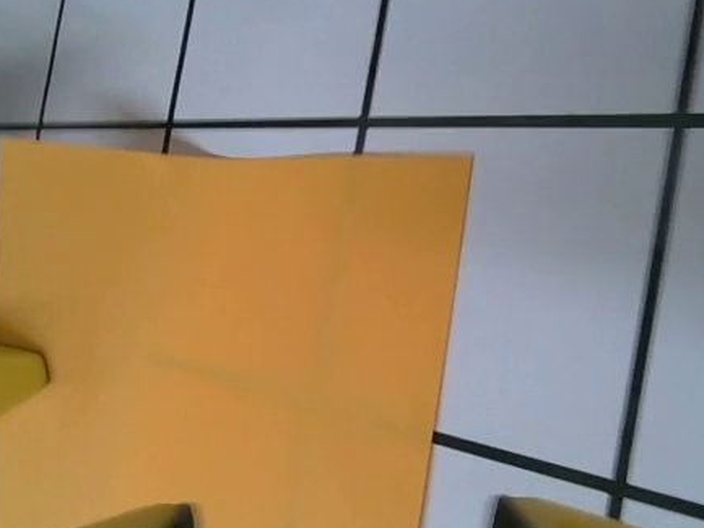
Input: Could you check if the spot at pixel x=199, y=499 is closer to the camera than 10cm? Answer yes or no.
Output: no
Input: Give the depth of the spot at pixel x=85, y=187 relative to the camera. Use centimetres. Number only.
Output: 26.2
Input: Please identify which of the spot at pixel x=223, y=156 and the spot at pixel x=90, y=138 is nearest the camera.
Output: spot at pixel x=223, y=156
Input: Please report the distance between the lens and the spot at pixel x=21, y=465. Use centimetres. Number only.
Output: 27.7
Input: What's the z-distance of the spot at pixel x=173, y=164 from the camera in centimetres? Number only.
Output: 26.8
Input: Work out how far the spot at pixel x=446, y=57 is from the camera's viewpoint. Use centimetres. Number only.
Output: 21.6
